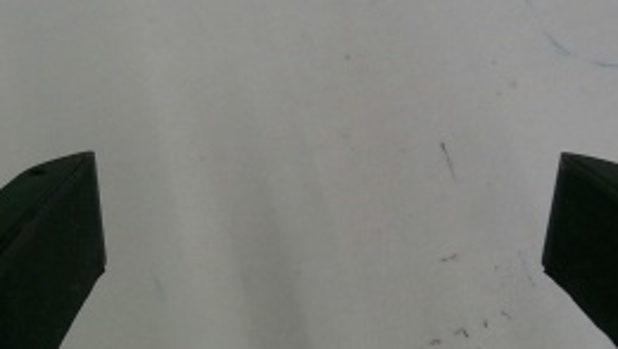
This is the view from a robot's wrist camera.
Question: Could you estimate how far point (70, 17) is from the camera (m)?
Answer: Approximately 0.214m.

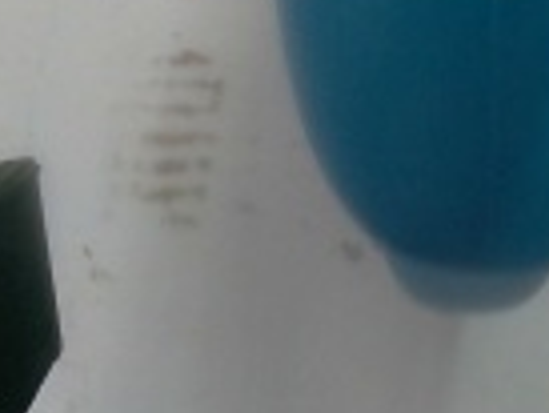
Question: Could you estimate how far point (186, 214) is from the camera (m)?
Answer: Approximately 0.344m.

